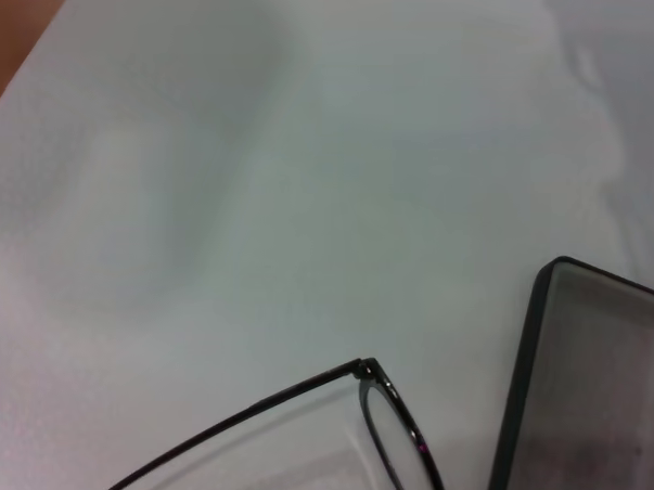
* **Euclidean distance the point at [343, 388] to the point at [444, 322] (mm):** 56
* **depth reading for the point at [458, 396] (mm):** 286
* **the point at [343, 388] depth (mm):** 277
